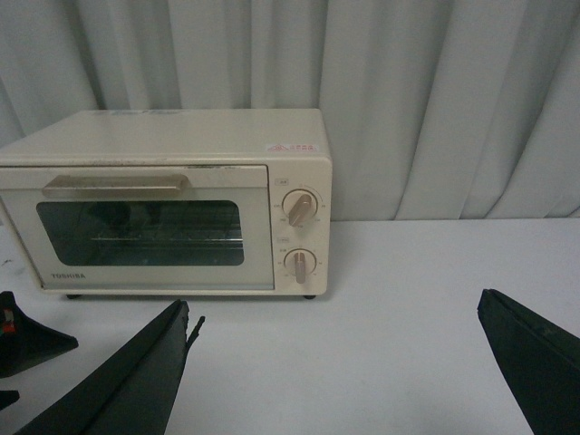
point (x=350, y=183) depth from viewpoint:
60 centimetres.
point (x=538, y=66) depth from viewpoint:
50 centimetres.
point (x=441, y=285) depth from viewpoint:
50 centimetres.
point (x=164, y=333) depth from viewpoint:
8 centimetres.
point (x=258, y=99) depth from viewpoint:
52 centimetres.
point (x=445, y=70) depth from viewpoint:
48 centimetres.
